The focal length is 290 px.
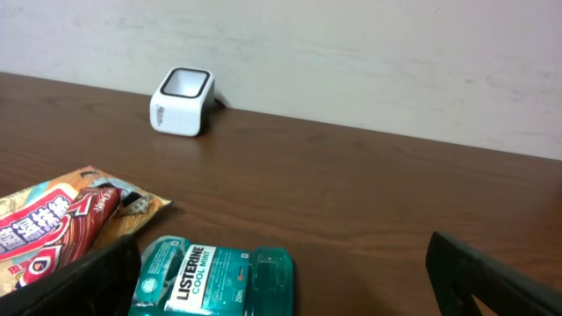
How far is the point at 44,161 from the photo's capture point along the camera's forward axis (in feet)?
1.265

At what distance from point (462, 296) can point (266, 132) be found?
461 millimetres

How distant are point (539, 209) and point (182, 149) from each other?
1.786ft

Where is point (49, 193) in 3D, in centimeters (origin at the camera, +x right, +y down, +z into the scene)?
(-22.8, 3.7, 28.1)

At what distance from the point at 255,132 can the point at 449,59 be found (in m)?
0.369

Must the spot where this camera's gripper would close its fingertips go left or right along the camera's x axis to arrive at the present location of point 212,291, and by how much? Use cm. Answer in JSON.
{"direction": "left", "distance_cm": 5.0}

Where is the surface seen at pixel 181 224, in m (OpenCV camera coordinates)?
(-0.108, 0.075, 0.317)

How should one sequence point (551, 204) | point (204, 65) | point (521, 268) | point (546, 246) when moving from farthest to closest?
point (204, 65) > point (551, 204) > point (546, 246) > point (521, 268)

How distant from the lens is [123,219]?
10.85 inches

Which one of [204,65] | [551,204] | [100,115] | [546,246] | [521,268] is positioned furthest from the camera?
[204,65]

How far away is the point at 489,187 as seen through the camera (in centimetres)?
45.2

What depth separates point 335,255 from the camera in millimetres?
303

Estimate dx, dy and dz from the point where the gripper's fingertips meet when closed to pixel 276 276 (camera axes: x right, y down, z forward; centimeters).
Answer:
(-0.2, 6.3, 13.8)

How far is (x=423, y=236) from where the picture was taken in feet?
1.122

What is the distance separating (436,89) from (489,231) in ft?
0.914

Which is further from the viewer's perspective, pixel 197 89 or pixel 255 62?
pixel 255 62

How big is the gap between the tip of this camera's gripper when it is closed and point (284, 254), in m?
0.170

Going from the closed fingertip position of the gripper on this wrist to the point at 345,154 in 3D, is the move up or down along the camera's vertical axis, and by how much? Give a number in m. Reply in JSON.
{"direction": "up", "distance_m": 0.038}

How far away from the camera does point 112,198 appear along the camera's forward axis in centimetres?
27.1

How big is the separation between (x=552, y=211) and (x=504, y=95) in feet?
0.719

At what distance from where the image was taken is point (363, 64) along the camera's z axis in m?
0.528

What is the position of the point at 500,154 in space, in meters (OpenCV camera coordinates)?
(0.442, -0.006, 0.562)

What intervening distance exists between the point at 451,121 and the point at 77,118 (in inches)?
27.47

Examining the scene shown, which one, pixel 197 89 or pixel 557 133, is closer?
pixel 197 89

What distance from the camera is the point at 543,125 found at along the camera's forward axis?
537 millimetres

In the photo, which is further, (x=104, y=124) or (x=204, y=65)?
(x=204, y=65)

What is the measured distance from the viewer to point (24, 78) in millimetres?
626
